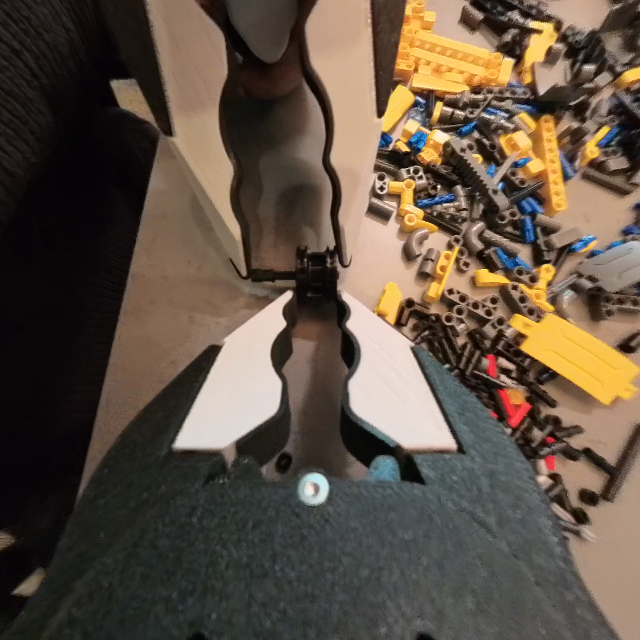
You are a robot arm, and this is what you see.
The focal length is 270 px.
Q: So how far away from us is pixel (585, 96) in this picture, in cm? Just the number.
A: 18.3
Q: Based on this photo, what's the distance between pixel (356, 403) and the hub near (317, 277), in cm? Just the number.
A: 7.8
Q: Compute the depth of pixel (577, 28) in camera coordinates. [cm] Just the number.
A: 20.9
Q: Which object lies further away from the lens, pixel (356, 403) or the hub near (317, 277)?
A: hub near (317, 277)
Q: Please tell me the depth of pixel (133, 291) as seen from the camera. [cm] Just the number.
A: 15.3
